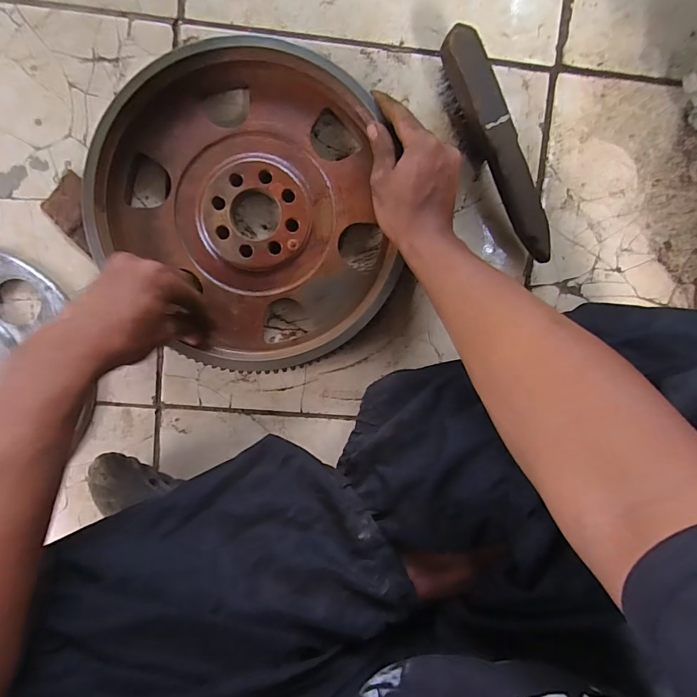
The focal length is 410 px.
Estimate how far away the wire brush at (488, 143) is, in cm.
42.3
